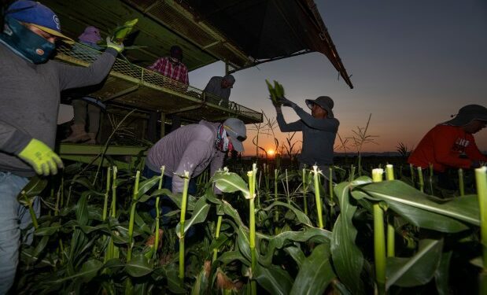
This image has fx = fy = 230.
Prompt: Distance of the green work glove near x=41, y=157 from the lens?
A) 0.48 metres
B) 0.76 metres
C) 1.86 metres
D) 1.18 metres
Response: D

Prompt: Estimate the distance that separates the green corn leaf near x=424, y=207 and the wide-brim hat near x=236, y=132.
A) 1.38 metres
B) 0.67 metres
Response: A

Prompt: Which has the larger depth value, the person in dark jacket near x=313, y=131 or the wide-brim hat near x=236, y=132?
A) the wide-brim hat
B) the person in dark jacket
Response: B

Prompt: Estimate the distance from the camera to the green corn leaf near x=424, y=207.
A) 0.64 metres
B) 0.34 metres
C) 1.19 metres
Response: A

